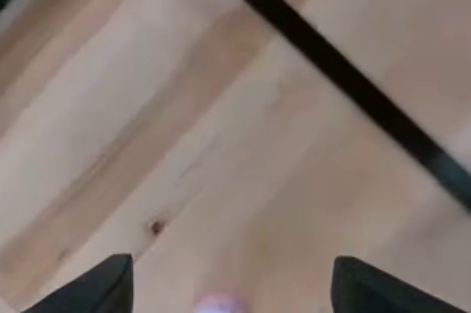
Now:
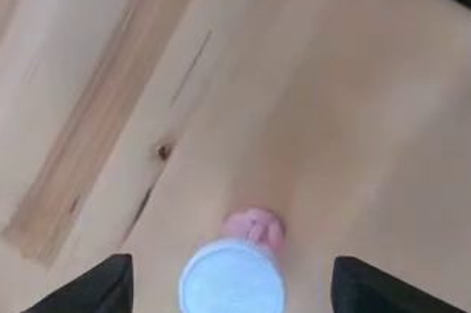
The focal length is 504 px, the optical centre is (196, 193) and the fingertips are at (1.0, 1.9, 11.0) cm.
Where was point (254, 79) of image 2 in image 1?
[248, 184]
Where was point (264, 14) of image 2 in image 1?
[267, 133]
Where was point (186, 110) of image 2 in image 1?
[184, 197]
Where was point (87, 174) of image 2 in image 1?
[81, 231]
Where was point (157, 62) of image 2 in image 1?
[168, 151]
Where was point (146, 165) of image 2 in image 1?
[138, 235]
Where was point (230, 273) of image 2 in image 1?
out of view
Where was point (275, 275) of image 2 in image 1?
out of view
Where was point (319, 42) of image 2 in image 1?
[307, 166]
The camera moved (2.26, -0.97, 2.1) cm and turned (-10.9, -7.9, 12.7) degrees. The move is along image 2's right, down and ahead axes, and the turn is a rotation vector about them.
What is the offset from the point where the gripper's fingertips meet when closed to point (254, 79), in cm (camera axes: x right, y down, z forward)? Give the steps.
In image 1: (248, 184)
Lens distortion: small
Corrected for the turn = (248, 184) rotated by (10.9, 7.9, -12.7) degrees = (307, 66)
Disparity in x = 307 - 254 = 53 px
Pixels from centre = 307 - 196 = 111 px
Depth = (focal length * move right - pixels from centre * move ahead) / disparity = (504 * 2.26 - 111 * 2.1) / 53 = (1139.04 - 233.1) / 53 = 905.94 / 53 = 17.1 cm
Right of the camera = (x - centre x) * depth / focal length = (254 - 196) * 17.1 / 504 = 2.0 cm
Down from the camera = (y - centre y) * depth / focal length = (79 - 193) * 17.1 / 504 = -3.9 cm
From the fingertips = (right, down, depth) - fingertips = (2.0, -3.9, 17.1) - (1.0, 1.9, 11.0) = (1.0, -5.8, 6.1) cm
Would closing now pinch that exact spot? no
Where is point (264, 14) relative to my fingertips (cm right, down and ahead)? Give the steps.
In image 1: (267, 133)
Lens distortion: small
Corrected for the turn = (267, 133) rotated by (10.9, 7.9, -12.7) degrees = (317, 6)
Disparity in x = 317 - 264 = 53 px
Pixels from centre = 317 - 196 = 121 px
Depth = (focal length * move right - pixels from centre * move ahead) / disparity = (504 * 2.26 - 121 * 2.1) / 53 = (1139.04 - 254.1) / 53 = 884.94 / 53 = 16.7 cm
Right of the camera = (x - centre x) * depth / focal length = (264 - 196) * 16.7 / 504 = 2.3 cm
Down from the camera = (y - centre y) * depth / focal length = (14 - 193) * 16.7 / 504 = -5.9 cm
From the fingertips = (right, down, depth) - fingertips = (2.3, -5.9, 16.7) - (1.0, 1.9, 11.0) = (1.3, -7.8, 5.7) cm
Would closing now pinch that exact spot? no
